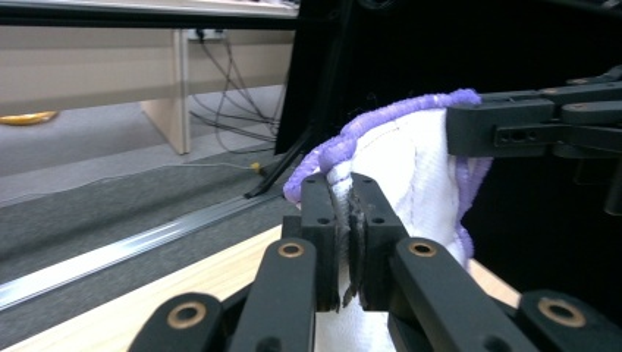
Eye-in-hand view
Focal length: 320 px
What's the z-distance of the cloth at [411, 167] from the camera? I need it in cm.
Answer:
Roughly 14 centimetres.
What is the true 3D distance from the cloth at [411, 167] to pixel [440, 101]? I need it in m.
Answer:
The distance is about 0.04 metres.
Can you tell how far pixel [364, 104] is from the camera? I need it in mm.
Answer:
Roughly 1272 millimetres.
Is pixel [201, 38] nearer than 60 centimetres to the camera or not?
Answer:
No.
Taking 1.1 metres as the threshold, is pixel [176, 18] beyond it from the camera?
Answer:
No.
